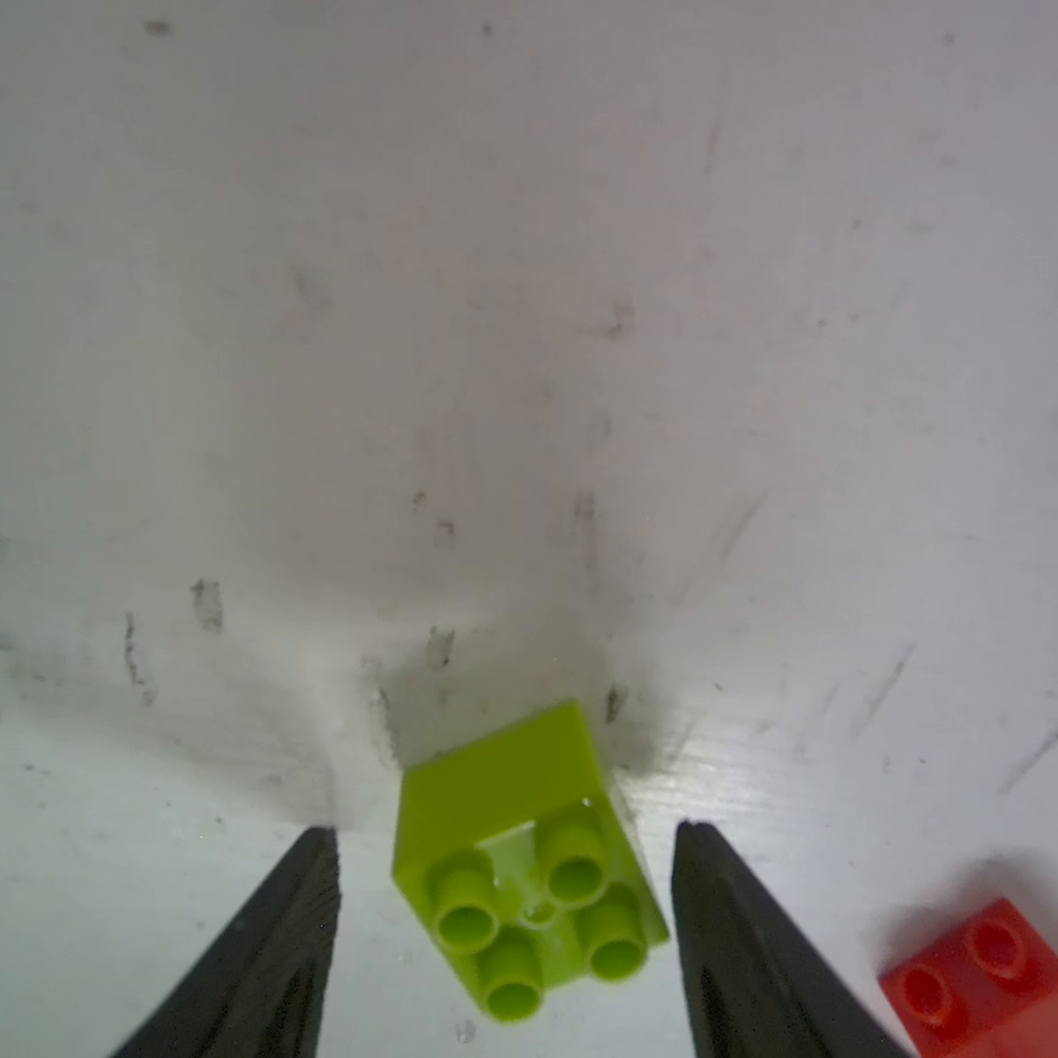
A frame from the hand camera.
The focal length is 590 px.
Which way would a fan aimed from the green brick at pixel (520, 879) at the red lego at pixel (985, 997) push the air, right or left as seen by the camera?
Right
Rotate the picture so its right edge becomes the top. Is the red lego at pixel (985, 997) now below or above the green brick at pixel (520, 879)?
Above
